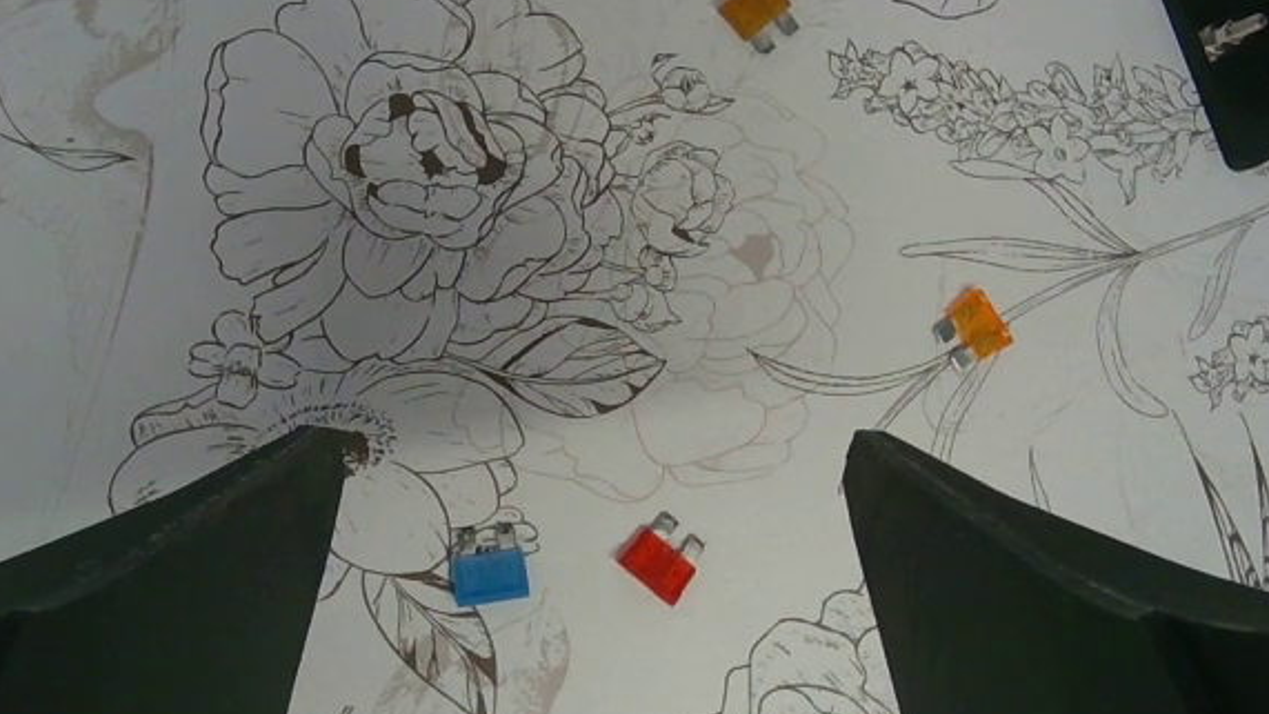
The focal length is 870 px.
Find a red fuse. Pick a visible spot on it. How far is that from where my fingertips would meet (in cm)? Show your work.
Where the fingertips would meet: pixel (564, 446), depth ≈ 15.0 cm
Red fuse: pixel (652, 559), depth ≈ 23.5 cm
Forward = object depth - fingertip depth = 23.5 - 15.0 = 8.5 cm
Right of the fingertips ≈ 2.0 cm
Down from the fingertips ≈ 4.1 cm
Total distance = sqrt(forward^2 + right^2 + down^2) = sqrt(8.5^2 + 2.0^2 + 4.1^2) = 9.6 cm
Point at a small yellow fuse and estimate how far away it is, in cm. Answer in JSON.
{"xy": [761, 5], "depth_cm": 24.9}
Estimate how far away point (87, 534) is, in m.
0.097
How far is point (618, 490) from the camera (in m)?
0.236
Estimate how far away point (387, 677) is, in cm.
22.2
